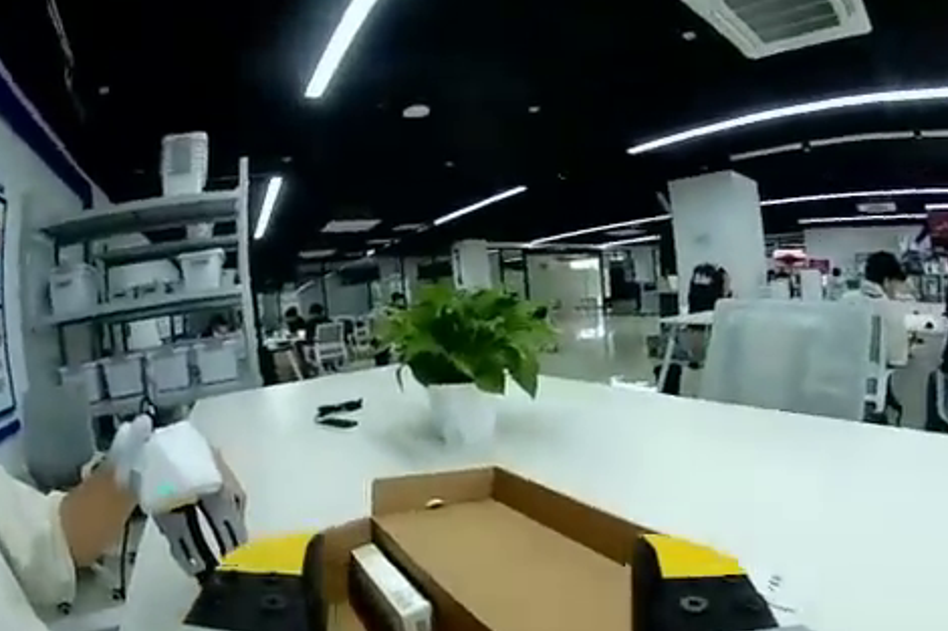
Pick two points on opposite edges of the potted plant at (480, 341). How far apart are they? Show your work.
Real span ~ 26.3 cm
Endpoints: (424, 387), (528, 303)
Span in pixels = sqrt((528 - 424)**2 + (387 - 303)**2) = 134 px
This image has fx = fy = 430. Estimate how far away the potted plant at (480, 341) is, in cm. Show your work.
Depth = focal length * real span / span in pixels = 430 * 26.3 / 134 = 84.4 cm
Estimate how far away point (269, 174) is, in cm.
370.4
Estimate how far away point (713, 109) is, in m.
2.718
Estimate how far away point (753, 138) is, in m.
3.293
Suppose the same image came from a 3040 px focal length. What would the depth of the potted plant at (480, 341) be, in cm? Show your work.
Depth = focal length * real span / span in pixels = 3040 * 26.3 / 134 = 596.7 cm
